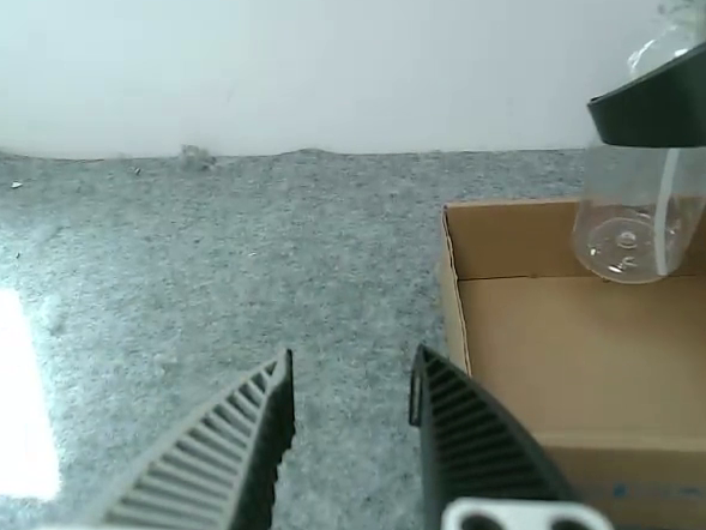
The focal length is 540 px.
Input: From the camera's point of view, is the white wall @ 270,54 more than 0.3 m away?
[1] No [2] Yes
Output: [2]
Input: From the camera's point of view, is the box @ 593,353 more than 0.2 m away?
[1] No [2] Yes
Output: [2]
Input: From the camera's point of view, is the spot at pixel 46,503 more than 0.1 m away?
[1] No [2] Yes
Output: [2]
Input: From the camera's point of view, is the spot at pixel 216,67 more than 0.2 m away?
[1] Yes [2] No
Output: [1]
Input: From the camera's point of view, is the spot at pixel 390,148 more than 0.7 m away?
[1] No [2] Yes
Output: [1]
Input: From the camera's point of view, is the spot at pixel 248,390 more than 0.06 m away?
[1] No [2] Yes
Output: [2]
